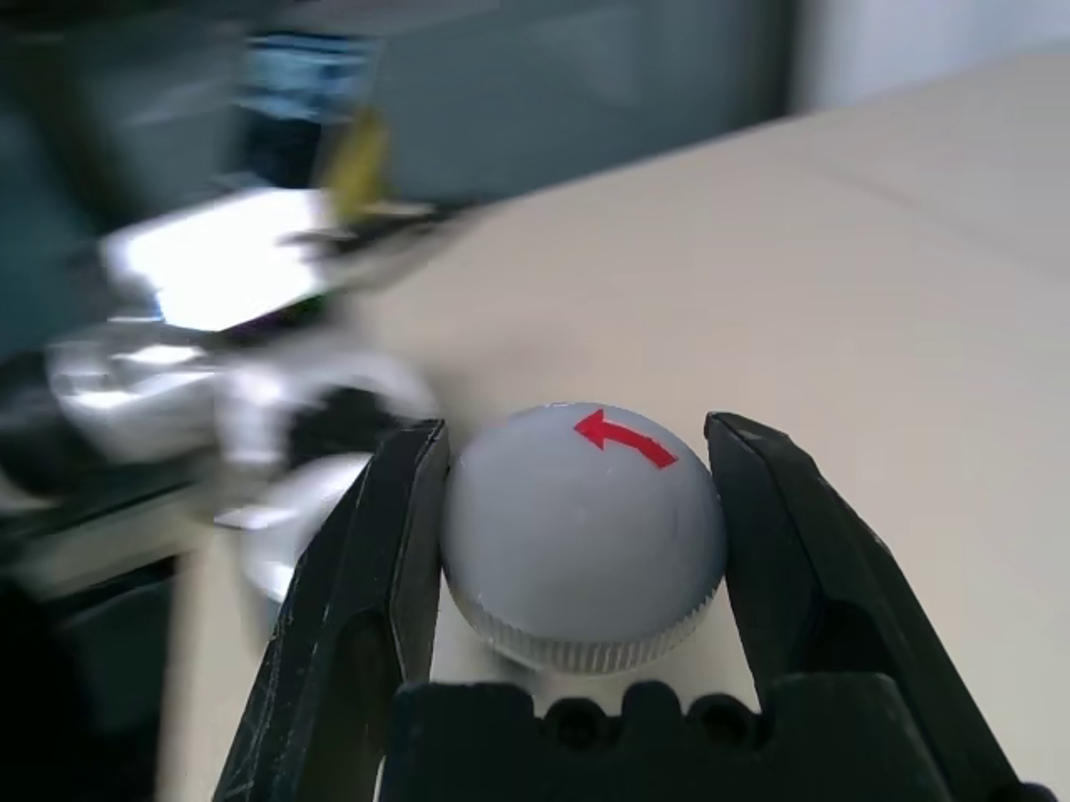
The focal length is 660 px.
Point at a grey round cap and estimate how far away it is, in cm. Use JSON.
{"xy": [585, 527], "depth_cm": 10.2}
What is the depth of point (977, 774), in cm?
6.0
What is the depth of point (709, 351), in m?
0.450
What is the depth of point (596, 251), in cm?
60.3
